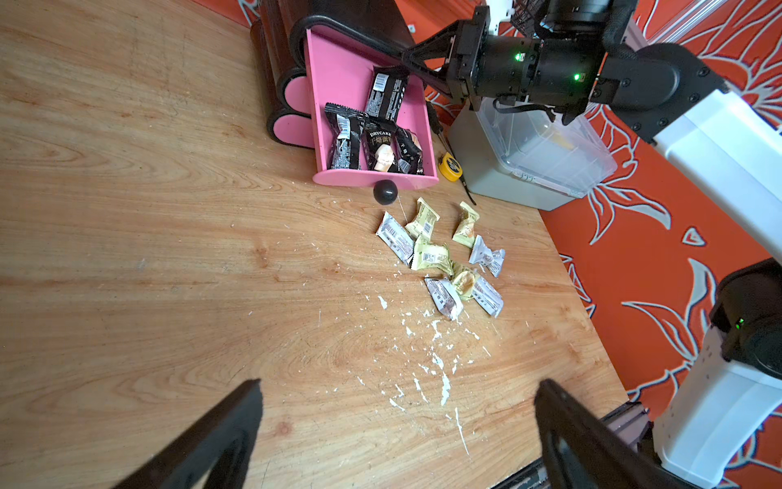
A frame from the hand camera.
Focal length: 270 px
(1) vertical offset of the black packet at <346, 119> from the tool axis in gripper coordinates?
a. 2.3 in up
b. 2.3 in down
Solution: a
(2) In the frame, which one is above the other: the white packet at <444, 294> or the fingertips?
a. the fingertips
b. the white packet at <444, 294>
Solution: b
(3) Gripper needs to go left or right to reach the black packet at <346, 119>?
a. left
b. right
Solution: a
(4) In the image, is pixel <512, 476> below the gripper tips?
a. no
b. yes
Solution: b
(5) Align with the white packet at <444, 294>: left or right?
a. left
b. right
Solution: b
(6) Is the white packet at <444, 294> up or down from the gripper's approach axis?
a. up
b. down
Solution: b
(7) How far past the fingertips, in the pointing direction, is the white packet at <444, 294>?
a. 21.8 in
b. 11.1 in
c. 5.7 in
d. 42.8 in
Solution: b
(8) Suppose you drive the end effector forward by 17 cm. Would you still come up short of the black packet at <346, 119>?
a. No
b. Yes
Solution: b
